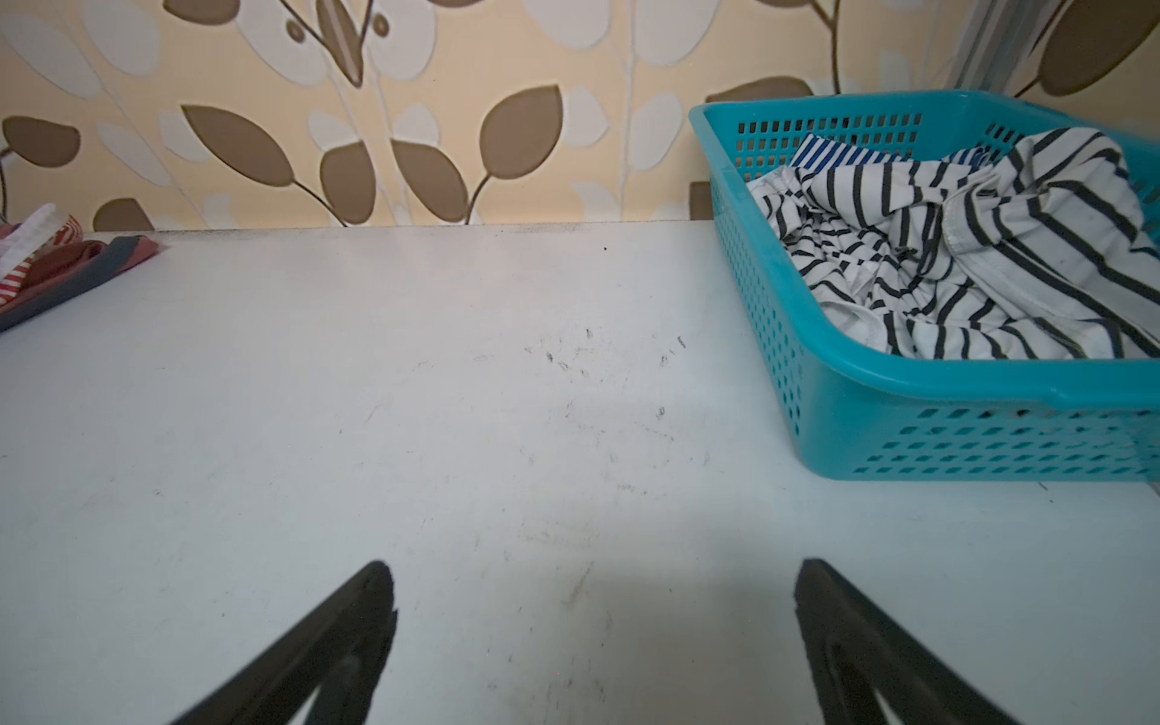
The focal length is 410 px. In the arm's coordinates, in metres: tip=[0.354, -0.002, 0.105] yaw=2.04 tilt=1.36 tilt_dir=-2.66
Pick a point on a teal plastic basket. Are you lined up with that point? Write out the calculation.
Teal plastic basket: pixel (878, 370)
Where the gripper would land if lowered vertically: (601, 709)
Gap right in the image ~ 0.095 m
Gap up in the image ~ 0.059 m
Image right, in the arm's axes = (cos(yaw), sin(yaw)) = (cos(2.04), sin(2.04)) = (-0.452, 0.892)
Image up, in the arm's axes = (-sin(yaw), cos(yaw)) = (-0.892, -0.452)
Move = gap right * image right + gap up * image up = 0.095 * (-0.452, 0.892) + 0.059 * (-0.892, -0.452) = (-0.096, 0.058) m
Goal = tip + move = (0.354, -0.002) + (-0.096, 0.058) = (0.258, 0.056) m
Length of the move = sqrt((-0.096)**2 + 0.058**2) = 0.112 m
Lined up (within 0.02 m)? 0.112 >= 0.02, so no
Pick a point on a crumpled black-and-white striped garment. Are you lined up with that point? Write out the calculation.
Crumpled black-and-white striped garment: pixel (979, 251)
Where the gripper would land if lowered vertically: (601, 709)
Gap right in the image ~ 0.255 m
Gap up in the image ~ 0.206 m
Image right, in the arm's axes = (cos(yaw), sin(yaw)) = (cos(2.04), sin(2.04)) = (-0.452, 0.892)
Image up, in the arm's axes = (-sin(yaw), cos(yaw)) = (-0.892, -0.452)
Move = gap right * image right + gap up * image up = 0.255 * (-0.452, 0.892) + 0.206 * (-0.892, -0.452) = (-0.299, 0.134) m
Goal = tip + move = (0.354, -0.002) + (-0.299, 0.134) = (0.055, 0.132) m
Length of the move = sqrt((-0.299)**2 + 0.134**2) = 0.328 m
Lined up (within 0.02 m)? 0.328 >= 0.02, so no
